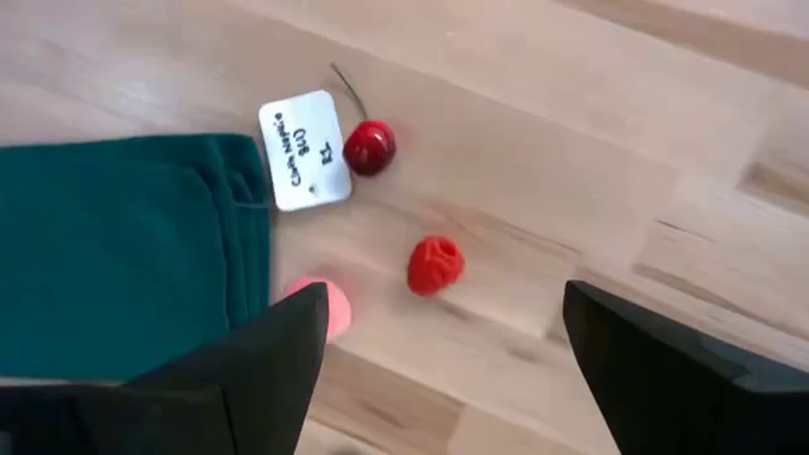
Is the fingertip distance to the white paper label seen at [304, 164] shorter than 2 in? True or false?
false
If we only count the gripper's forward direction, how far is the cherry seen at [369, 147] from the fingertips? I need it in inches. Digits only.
2.8
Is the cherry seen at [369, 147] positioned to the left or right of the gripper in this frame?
left
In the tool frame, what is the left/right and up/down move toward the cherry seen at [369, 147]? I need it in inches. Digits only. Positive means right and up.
[-1.1, 1.1]
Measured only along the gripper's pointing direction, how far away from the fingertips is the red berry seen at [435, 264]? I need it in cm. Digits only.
5.7
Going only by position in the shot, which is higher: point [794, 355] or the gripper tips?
the gripper tips
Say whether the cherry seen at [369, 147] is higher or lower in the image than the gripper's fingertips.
higher
